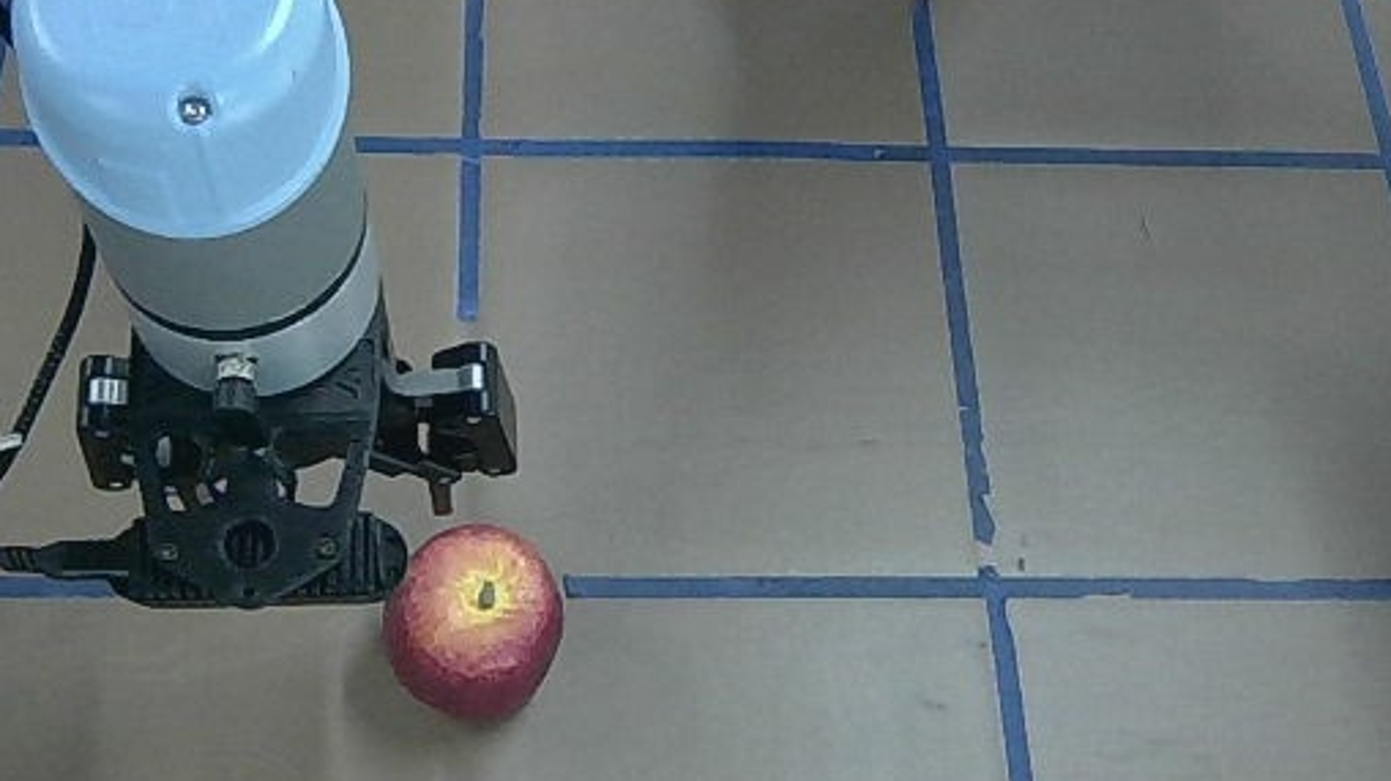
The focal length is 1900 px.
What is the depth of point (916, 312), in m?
0.937
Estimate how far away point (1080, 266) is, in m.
0.951
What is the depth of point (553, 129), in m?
0.978
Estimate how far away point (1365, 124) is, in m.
1.001
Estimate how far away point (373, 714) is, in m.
0.827
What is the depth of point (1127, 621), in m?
0.861
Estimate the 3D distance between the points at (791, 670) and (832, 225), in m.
0.234
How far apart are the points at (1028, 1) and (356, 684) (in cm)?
51.6
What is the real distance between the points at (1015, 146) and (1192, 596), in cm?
25.5
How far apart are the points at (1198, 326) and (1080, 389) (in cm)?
7.5
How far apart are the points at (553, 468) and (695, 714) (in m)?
0.132
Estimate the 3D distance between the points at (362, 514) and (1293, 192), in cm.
61.4
